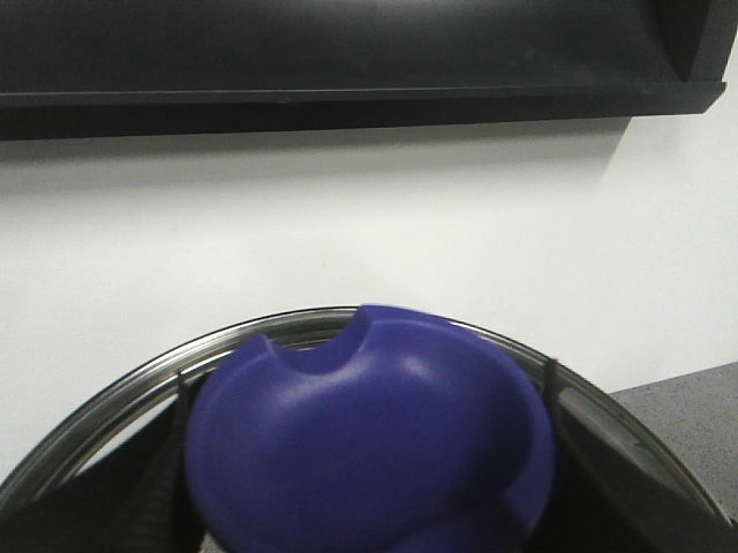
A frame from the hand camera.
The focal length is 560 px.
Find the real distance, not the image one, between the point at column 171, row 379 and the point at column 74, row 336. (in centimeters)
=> 25.2 cm
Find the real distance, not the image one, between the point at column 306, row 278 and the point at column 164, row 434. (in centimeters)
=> 34.7 cm
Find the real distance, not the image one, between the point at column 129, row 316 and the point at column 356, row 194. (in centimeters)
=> 17.8 cm
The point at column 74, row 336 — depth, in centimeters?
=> 37.7 cm
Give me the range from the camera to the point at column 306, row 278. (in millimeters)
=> 426 mm
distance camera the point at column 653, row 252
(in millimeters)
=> 538 mm
